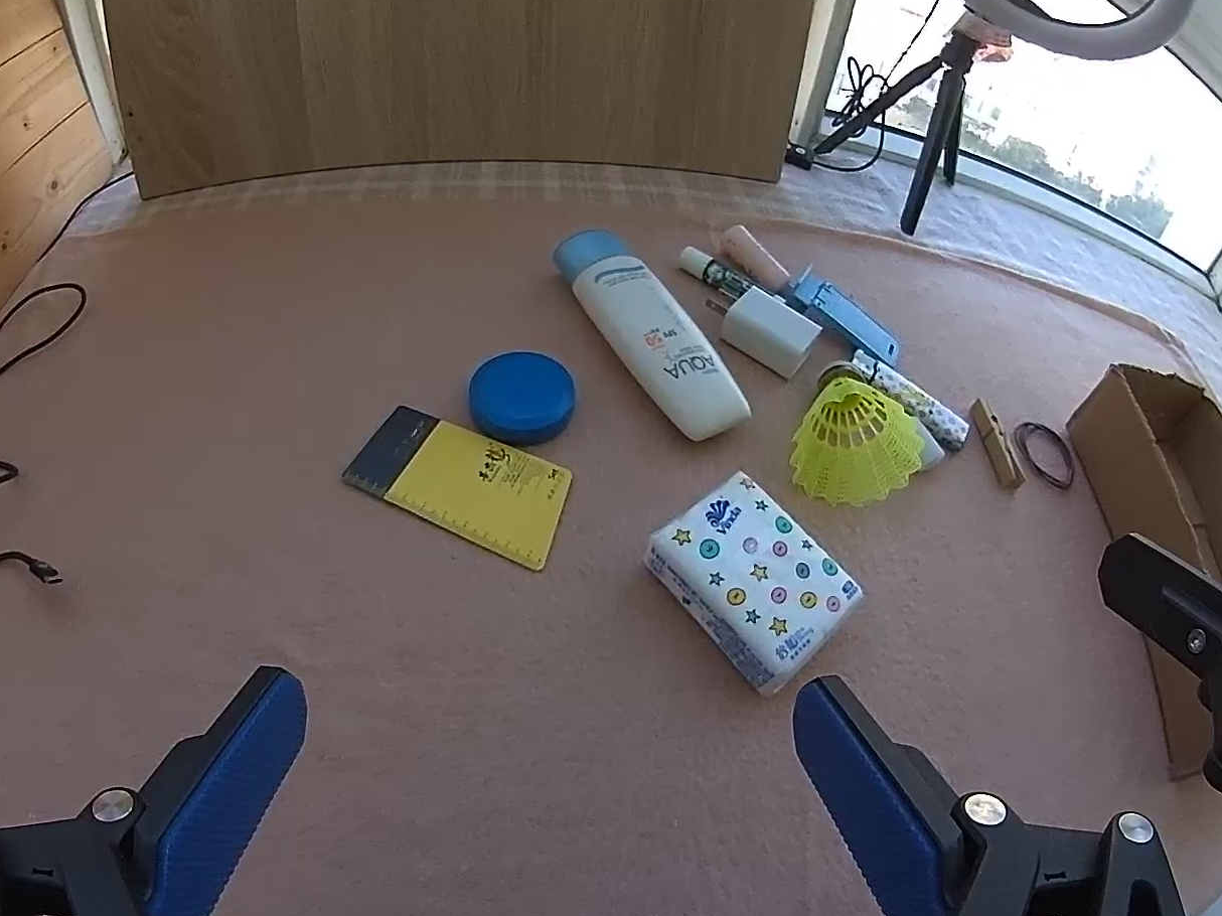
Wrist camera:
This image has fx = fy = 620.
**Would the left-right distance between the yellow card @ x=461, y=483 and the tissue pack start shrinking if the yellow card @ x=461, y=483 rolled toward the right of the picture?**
Yes.

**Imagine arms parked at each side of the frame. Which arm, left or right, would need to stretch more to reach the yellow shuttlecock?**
Left.

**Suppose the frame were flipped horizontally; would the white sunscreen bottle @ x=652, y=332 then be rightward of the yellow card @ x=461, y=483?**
No.

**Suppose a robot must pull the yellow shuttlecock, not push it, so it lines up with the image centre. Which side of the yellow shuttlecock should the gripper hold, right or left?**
Left.

